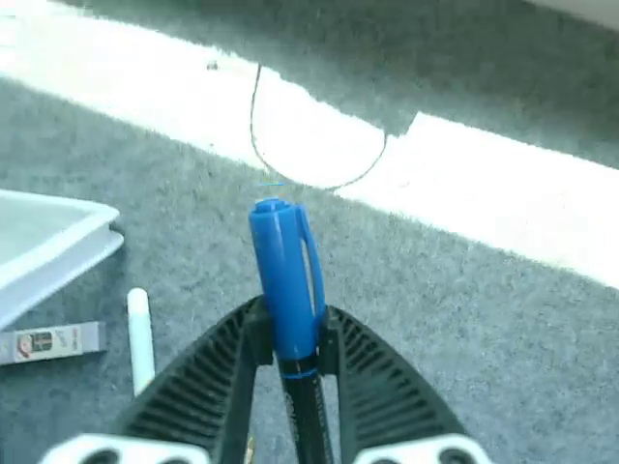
### When you look at this picture and think about how far things are from the camera, which would you say is nearer, the blue pen at (284, 275) or the spot at pixel (467, 390)?
blue pen at (284, 275)

### What's the spatial distance between the blue pen at (284, 275) and the spot at pixel (463, 449), in inches?
2.2

### Identify whichever of the spot at pixel (92, 371) and the spot at pixel (267, 74) lies farther from the camera.
spot at pixel (267, 74)

### is the spot at pixel (255, 192) more distant from the lens than the spot at pixel (249, 331)
yes

